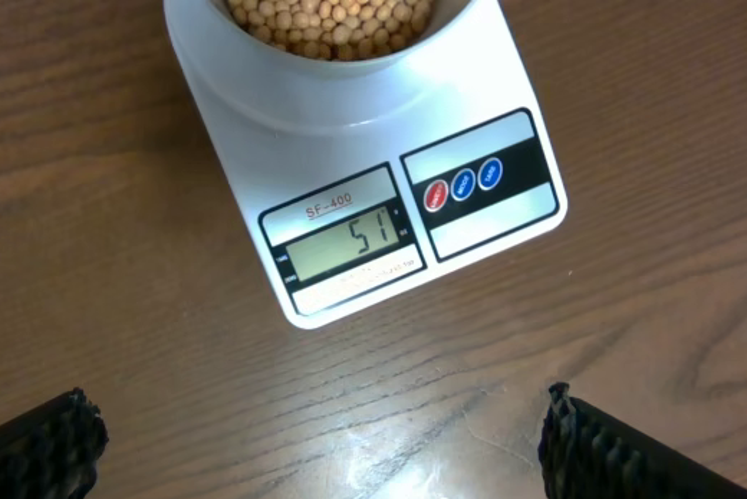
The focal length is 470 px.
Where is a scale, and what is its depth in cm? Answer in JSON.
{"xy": [388, 163], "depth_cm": 22.2}
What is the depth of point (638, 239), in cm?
24.8
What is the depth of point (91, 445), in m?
0.097
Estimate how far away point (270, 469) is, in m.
0.241
